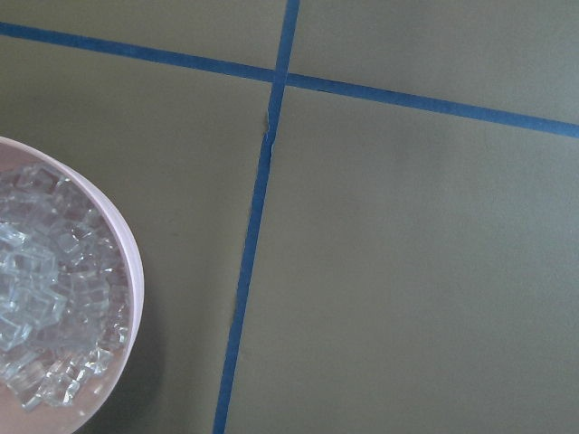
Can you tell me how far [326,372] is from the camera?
35.1cm

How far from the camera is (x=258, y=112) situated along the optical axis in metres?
0.337

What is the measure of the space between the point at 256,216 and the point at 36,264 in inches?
6.28

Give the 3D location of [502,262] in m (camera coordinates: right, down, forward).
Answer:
(0.176, 0.039, 0.347)

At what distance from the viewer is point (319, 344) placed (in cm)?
35.0

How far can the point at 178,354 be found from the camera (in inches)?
13.74

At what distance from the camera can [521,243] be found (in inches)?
13.63

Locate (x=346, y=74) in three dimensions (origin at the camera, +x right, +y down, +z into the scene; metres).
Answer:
(0.045, -0.113, 0.336)

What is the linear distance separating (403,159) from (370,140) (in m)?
0.031

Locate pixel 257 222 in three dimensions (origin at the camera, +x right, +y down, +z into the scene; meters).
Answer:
(-0.027, 0.006, 0.343)

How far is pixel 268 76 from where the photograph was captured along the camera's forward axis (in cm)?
33.6

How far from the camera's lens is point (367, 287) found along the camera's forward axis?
0.347 m

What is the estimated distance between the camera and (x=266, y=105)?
337mm

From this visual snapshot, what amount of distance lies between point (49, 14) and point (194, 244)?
0.216 metres

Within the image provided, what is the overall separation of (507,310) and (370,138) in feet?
0.605

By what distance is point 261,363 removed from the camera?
0.350 m

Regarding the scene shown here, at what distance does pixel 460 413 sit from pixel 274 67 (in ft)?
1.076

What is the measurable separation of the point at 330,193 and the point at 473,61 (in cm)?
15.6
